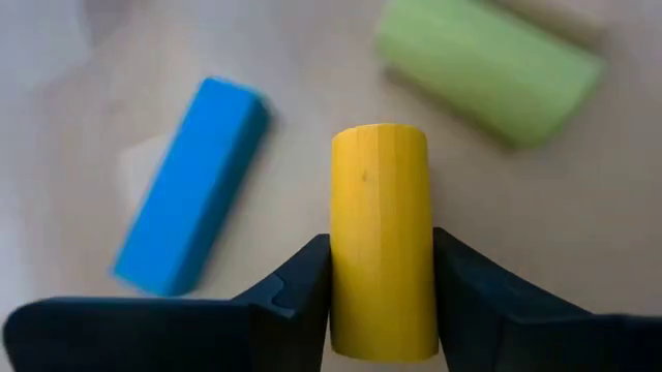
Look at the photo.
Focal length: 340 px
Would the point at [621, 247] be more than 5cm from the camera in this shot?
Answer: Yes
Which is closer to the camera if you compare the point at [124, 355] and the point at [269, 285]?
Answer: point at [124, 355]
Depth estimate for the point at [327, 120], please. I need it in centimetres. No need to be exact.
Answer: 13
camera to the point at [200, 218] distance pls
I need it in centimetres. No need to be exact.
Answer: 11
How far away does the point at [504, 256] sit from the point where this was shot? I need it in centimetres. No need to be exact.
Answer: 11
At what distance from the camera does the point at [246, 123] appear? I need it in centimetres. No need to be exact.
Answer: 12
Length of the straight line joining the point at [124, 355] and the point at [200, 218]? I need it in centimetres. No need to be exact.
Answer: 8
